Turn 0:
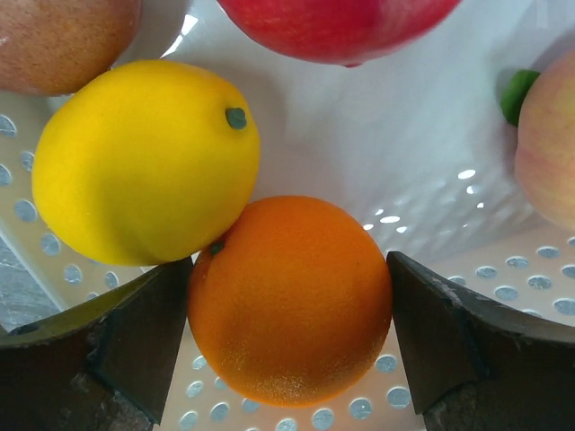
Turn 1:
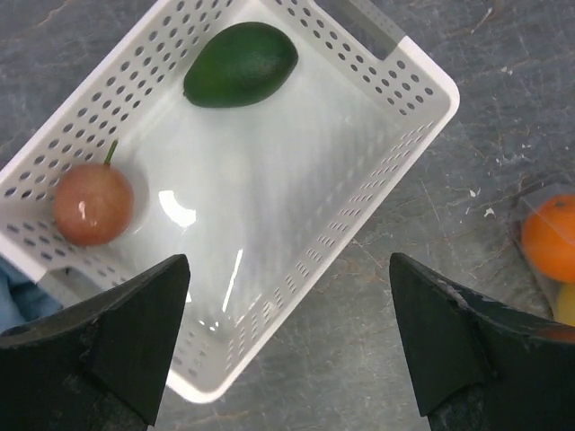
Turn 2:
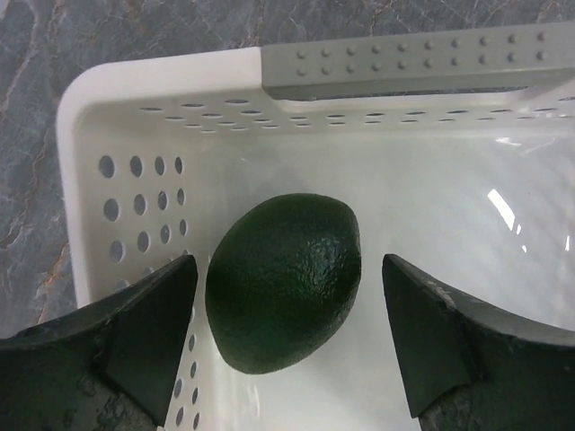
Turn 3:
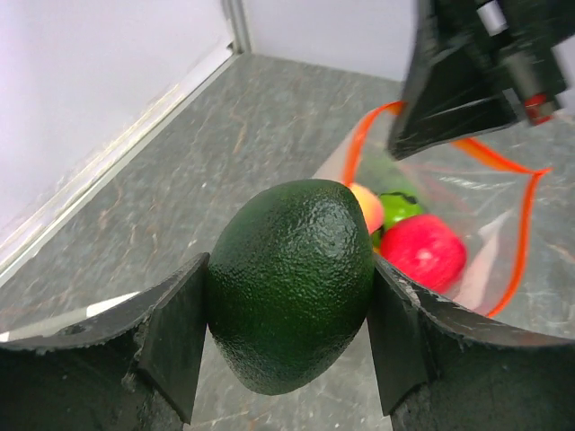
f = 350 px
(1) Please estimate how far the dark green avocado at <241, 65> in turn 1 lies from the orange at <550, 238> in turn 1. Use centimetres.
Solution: 29.1 cm
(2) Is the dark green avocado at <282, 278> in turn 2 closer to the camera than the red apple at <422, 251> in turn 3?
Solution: yep
